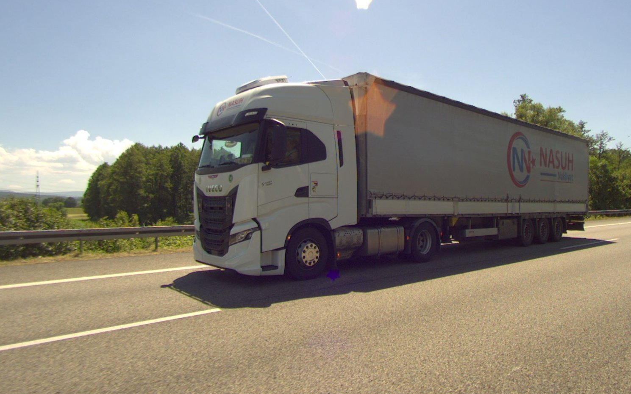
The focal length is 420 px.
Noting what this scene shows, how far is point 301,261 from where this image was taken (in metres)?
7.98

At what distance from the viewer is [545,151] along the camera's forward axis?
14510 millimetres

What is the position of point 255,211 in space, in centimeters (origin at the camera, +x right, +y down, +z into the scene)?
(-111, 26, 794)

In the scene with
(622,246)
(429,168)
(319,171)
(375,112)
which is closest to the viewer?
(319,171)

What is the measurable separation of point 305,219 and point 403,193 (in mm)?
2902

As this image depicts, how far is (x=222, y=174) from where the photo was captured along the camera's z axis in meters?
9.13

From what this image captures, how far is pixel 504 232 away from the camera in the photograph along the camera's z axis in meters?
12.9

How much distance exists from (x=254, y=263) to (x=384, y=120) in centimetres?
412

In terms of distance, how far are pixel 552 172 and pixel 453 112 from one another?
640cm

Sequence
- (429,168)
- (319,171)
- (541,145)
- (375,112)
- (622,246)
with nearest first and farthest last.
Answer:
1. (319,171)
2. (375,112)
3. (429,168)
4. (622,246)
5. (541,145)

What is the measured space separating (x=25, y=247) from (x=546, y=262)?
14.3 metres

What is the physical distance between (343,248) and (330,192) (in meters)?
1.17

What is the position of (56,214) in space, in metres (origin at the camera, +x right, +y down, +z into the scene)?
(-8.49, 0.56, 14.24)

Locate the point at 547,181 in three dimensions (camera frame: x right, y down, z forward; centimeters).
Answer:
(829, -52, 1465)

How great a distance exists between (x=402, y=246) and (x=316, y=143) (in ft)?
10.6

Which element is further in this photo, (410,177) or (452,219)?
(452,219)

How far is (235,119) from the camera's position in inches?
363

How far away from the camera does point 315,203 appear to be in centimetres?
814

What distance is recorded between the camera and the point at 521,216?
13.7 metres

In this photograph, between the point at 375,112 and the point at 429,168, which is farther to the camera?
the point at 429,168

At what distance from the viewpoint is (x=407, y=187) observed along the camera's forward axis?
9798mm

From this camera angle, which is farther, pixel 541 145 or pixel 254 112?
pixel 541 145

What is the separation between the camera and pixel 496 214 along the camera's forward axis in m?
12.9
